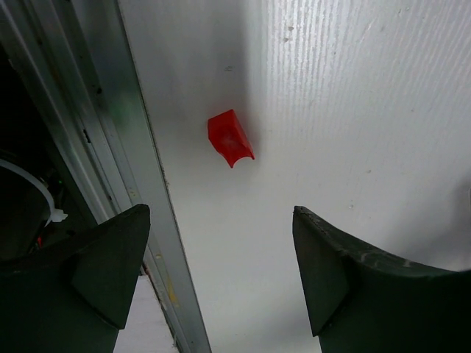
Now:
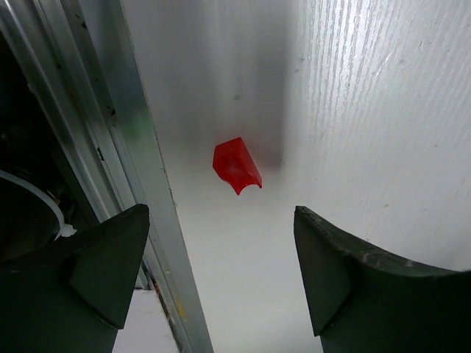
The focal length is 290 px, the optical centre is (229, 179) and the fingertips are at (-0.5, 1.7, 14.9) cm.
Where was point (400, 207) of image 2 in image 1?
[381, 171]
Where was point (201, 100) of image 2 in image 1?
[193, 72]
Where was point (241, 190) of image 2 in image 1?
[235, 162]
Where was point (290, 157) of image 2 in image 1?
[281, 127]
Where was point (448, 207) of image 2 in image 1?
[423, 170]
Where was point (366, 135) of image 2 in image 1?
[351, 103]
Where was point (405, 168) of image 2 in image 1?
[386, 133]
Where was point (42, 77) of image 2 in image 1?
[25, 53]
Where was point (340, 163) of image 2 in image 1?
[327, 131]
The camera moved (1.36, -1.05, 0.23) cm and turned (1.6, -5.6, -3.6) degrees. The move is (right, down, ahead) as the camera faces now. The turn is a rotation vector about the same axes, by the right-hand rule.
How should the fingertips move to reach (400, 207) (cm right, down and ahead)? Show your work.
In image 1: (381, 171)
Lens distortion: small
With the camera's turn undone = (381, 171) rotated by (-1.6, 5.6, 3.6) degrees = (419, 190)
Disparity in x = 419 - 400 = 19 px
Pixels from centre = 419 - 229 = 190 px
Depth = (focal length * move right - pixels from centre * move ahead) / disparity = (290 * 1.36 - 190 * 0.23) / 19 = (394.4 - 43.7) / 19 = 350.7 / 19 = 18.5 cm
Right of the camera ~ 11.1 cm
Down from the camera ~ 1.8 cm
From the fingertips = (right, down, depth) - fingertips = (11.1, 1.8, 18.5) - (-0.5, 1.7, 14.9) = (11.6, 0.1, 3.6) cm
Between the fingers? no
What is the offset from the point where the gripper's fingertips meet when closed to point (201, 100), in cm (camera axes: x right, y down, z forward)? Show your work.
In image 1: (193, 72)
Lens distortion: small
With the camera's turn undone = (193, 72) rotated by (-1.6, 5.6, 3.6) degrees = (228, 81)
Disparity in x = 228 - 201 = 27 px
Pixels from centre = 228 - 229 = -1 px
Depth = (focal length * move right - pixels from centre * move ahead) / disparity = (290 * 1.36 - (-1) * 0.23) / 27 = (394.4 - (-0.23)) / 27 = 394.63 / 27 = 14.6 cm
Right of the camera = (x - centre x) * depth / focal length = (201 - 229) * 14.6 / 290 = -1.4 cm
Down from the camera = (y - centre y) * depth / focal length = (100 - 179) * 14.6 / 290 = -4.0 cm
From the fingertips = (right, down, depth) - fingertips = (-1.4, -4.0, 14.6) - (-0.5, 1.7, 14.9) = (-0.9, -5.7, -0.3) cm
Between the fingers? no
